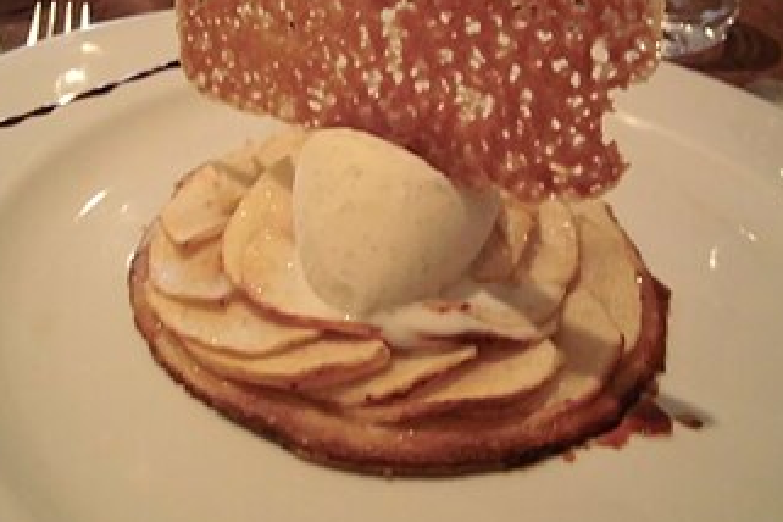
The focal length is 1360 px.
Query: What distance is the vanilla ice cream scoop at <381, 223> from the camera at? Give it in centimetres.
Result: 33.1 cm
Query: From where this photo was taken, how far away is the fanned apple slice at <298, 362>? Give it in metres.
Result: 0.331 m
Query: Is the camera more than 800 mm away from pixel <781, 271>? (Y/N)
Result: N
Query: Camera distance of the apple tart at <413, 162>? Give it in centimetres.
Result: 33.3 cm
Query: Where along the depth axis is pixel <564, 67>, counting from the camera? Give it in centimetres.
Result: 32.5 cm
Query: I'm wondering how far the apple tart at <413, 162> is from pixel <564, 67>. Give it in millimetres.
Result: 43 mm
